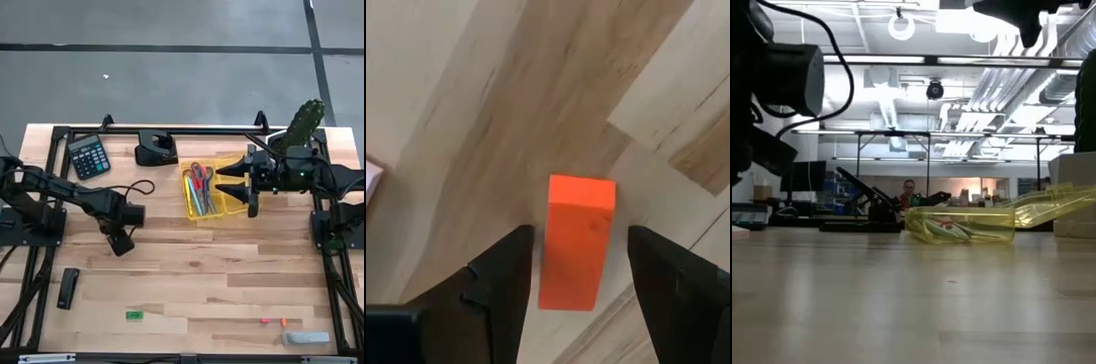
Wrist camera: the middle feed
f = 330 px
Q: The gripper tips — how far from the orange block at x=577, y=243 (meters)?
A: Approx. 0.011m
